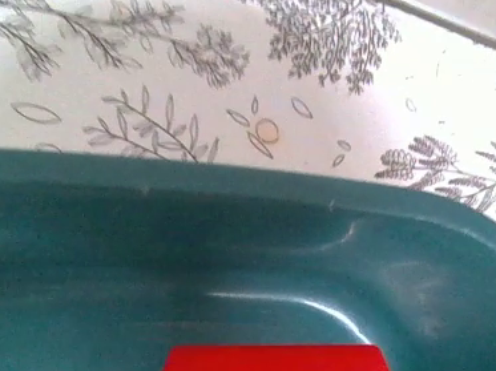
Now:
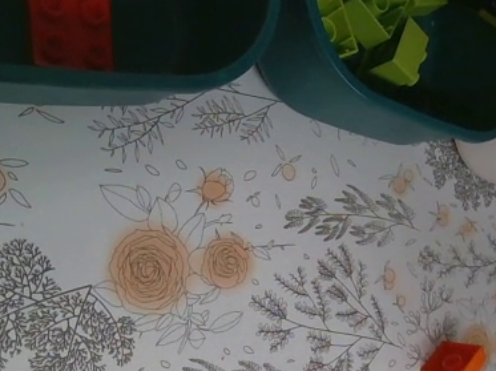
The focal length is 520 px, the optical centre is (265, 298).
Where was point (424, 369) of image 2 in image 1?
out of view
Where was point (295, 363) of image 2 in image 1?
out of view
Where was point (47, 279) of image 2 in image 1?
out of view
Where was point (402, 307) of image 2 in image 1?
out of view
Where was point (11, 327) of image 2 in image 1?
out of view
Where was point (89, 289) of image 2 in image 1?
out of view
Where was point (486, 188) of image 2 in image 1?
out of view
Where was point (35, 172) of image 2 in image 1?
out of view
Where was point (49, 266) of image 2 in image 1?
out of view
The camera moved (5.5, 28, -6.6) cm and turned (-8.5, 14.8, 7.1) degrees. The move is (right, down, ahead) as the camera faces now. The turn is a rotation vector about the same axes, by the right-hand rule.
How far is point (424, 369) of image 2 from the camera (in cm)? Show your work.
In image 1: out of view, so can't triangulate
Depth: about 35.4 cm
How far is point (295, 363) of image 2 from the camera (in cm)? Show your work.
In image 1: out of view, so can't triangulate
Depth: about 29.8 cm
